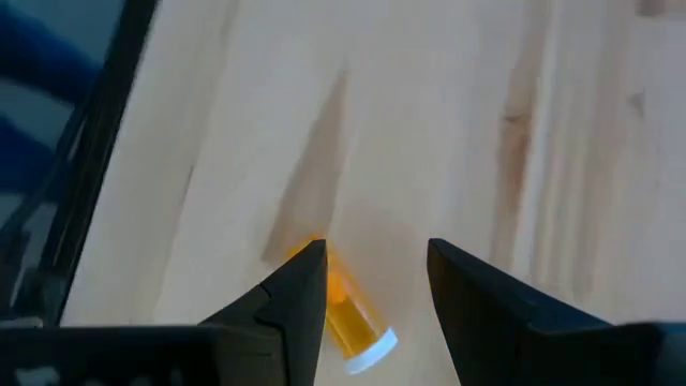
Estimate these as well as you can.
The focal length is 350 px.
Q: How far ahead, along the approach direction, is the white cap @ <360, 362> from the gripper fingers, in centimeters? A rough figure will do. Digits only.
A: 3
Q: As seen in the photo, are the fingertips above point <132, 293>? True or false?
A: True.
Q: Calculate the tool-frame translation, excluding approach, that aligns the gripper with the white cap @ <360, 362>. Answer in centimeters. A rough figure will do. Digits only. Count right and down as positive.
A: -1, 7
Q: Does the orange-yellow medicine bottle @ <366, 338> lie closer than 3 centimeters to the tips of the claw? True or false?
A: False.
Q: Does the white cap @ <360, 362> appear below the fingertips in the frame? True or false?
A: True.
